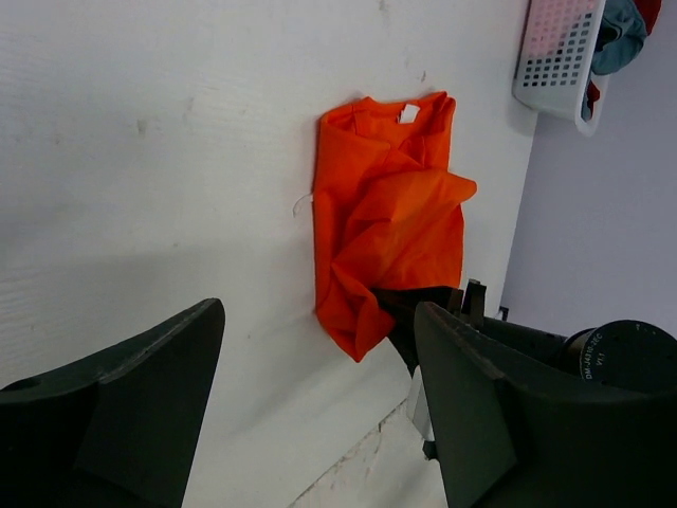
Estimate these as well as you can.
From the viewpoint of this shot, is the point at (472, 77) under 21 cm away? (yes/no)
No
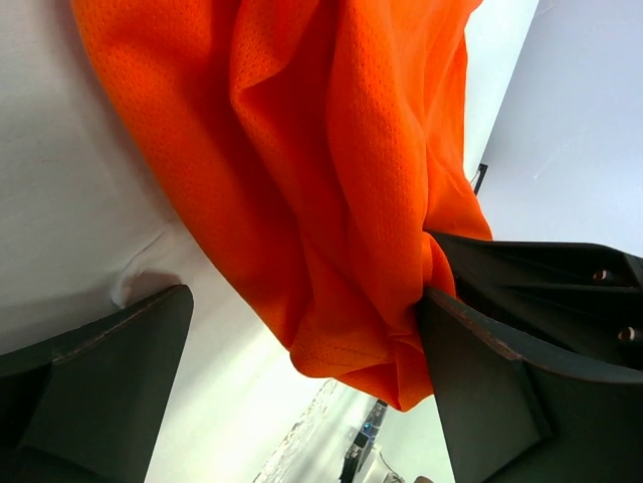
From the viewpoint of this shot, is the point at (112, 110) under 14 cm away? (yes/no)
Yes
